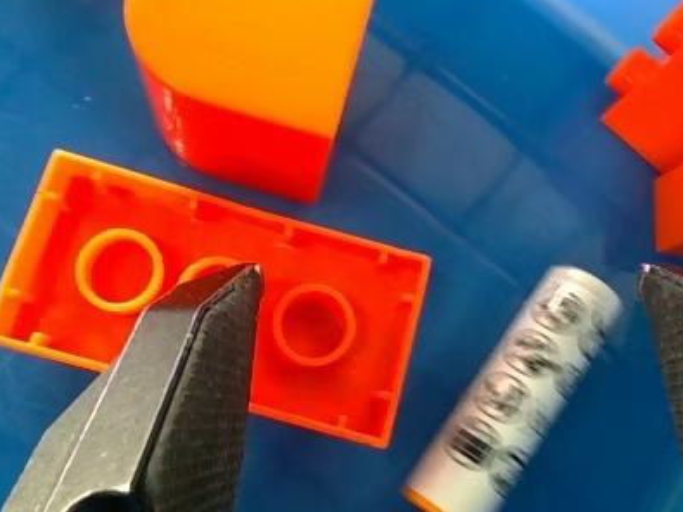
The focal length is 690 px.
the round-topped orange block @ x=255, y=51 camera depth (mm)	108
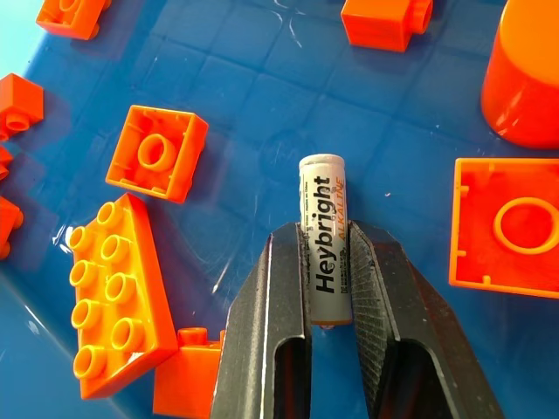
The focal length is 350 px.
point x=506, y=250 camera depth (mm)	88
